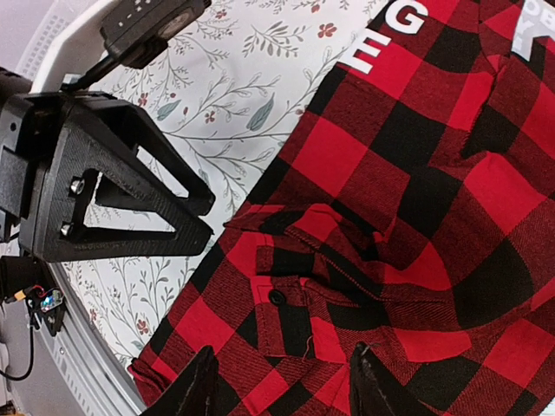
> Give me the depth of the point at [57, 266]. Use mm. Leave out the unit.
326
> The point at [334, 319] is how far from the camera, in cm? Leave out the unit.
15.5
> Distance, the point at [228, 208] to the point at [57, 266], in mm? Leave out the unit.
300
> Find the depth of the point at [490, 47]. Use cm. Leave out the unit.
13.7
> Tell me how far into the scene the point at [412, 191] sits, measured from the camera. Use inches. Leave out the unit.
6.1
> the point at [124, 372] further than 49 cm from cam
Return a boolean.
False
